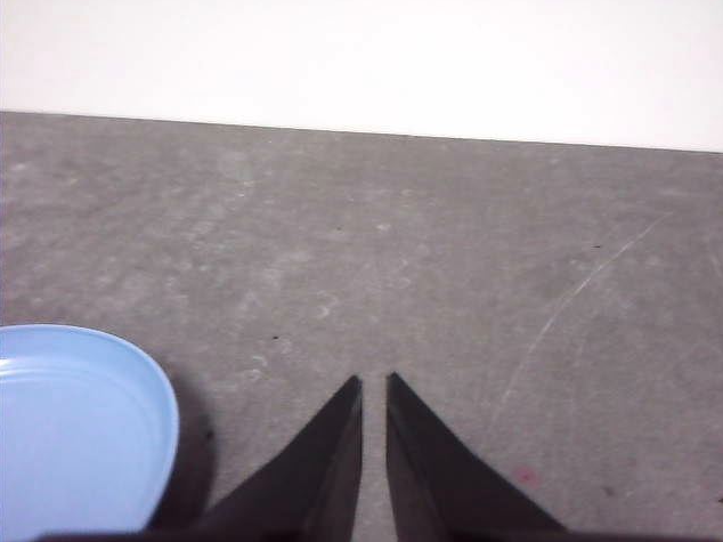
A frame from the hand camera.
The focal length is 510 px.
the point at (586, 340)/the blue plate at (66, 430) closer to camera	blue plate at (66, 430)
camera depth of the point at (620, 475) (cm)	25.0
Euclidean distance the point at (54, 431) to the blue plate at (66, 430) (cm)	0.6
